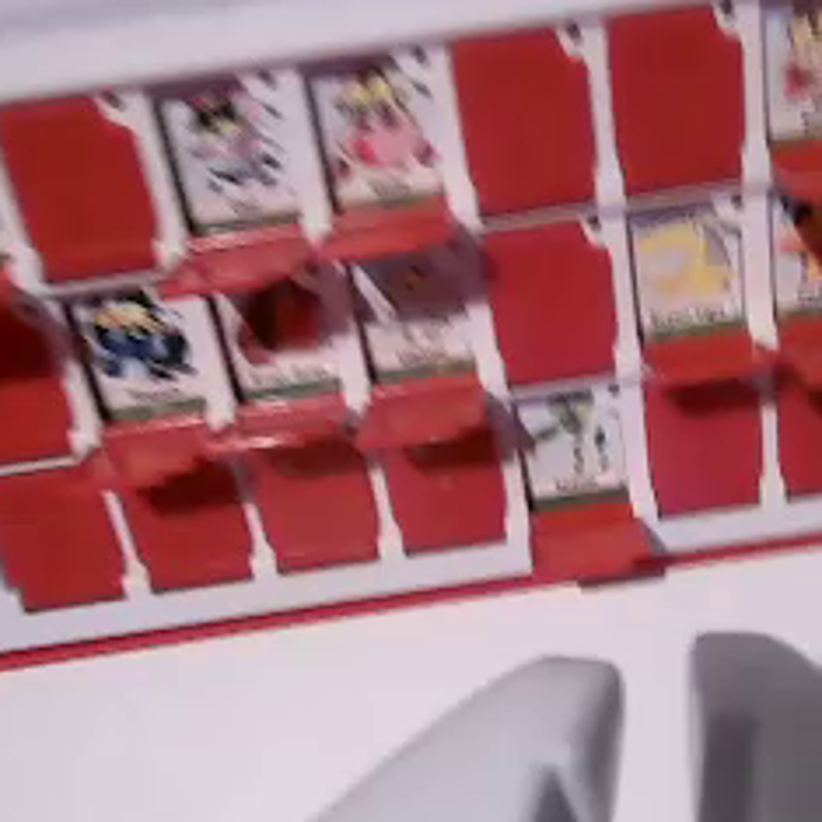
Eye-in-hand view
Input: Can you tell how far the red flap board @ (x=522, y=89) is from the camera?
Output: approximately 24.4 centimetres
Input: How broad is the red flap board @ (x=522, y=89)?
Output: approximately 2.6 centimetres
